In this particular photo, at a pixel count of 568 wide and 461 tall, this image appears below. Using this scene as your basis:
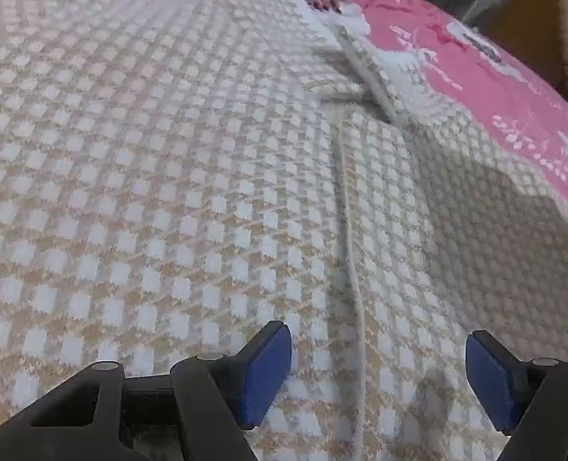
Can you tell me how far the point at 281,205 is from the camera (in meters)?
0.199

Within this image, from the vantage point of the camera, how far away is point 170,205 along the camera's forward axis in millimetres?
171

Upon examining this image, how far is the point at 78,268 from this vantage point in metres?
0.134

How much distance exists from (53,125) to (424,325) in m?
0.164

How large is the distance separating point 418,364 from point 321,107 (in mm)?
174

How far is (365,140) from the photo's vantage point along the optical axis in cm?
26.8

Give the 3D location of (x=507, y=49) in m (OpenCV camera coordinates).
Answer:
(1.027, -0.872, 1.998)

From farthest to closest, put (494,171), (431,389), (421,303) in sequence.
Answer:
1. (494,171)
2. (421,303)
3. (431,389)

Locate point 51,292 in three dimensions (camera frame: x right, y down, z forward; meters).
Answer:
(-0.066, 0.017, 0.124)

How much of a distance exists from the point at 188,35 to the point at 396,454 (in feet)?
0.794

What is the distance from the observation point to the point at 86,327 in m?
0.123

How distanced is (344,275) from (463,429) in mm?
74

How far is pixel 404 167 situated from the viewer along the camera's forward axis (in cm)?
26.9

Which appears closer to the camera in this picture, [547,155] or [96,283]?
[96,283]

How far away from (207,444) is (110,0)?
27.2 cm

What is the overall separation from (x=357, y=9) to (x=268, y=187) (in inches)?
18.81

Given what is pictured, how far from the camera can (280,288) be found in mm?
167

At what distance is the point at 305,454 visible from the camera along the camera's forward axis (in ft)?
0.404

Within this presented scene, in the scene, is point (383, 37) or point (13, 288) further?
point (383, 37)

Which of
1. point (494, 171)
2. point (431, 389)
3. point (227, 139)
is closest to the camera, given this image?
point (431, 389)

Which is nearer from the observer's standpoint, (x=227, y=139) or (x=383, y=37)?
(x=227, y=139)

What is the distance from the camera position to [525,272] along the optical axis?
24.2cm

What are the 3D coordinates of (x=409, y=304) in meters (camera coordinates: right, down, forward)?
(0.050, 0.030, 0.187)
